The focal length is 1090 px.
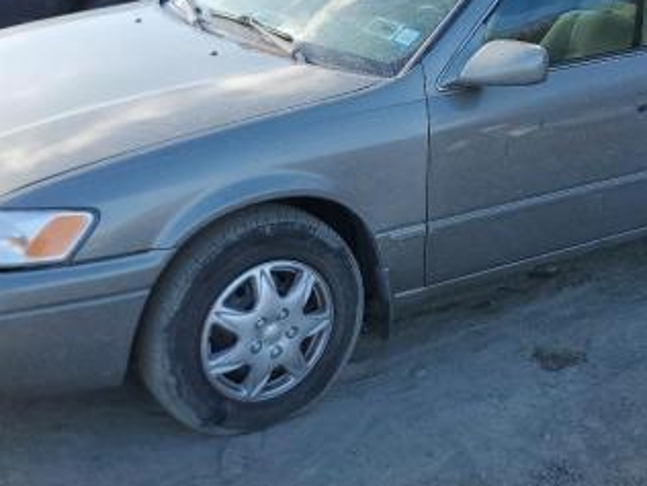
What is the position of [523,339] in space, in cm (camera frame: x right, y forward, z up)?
(77, 421, -37)

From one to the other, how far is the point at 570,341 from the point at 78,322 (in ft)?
6.43

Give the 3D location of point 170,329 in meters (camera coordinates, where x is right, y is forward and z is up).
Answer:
(-0.45, 3.28, -0.25)

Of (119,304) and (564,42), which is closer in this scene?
(119,304)

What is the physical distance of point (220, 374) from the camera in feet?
11.2

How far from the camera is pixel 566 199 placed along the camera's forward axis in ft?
13.3

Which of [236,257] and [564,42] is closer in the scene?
[236,257]

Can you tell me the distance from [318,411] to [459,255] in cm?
73

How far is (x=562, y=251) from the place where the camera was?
415 centimetres

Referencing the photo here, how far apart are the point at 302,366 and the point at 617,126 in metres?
1.53

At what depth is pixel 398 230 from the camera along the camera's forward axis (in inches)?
144

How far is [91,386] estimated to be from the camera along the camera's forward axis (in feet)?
10.7

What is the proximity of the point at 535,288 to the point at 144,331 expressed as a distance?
1959mm

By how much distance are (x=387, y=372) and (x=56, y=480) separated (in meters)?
1.23

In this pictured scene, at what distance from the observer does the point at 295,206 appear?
3496 millimetres

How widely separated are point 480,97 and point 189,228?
1151 mm

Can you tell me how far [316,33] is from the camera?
156 inches

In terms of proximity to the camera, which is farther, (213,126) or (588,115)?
(588,115)

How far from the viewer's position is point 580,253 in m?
4.24

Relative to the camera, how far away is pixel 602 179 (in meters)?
4.12

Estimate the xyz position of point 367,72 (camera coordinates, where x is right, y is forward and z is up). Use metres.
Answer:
(0.15, 3.69, 0.58)
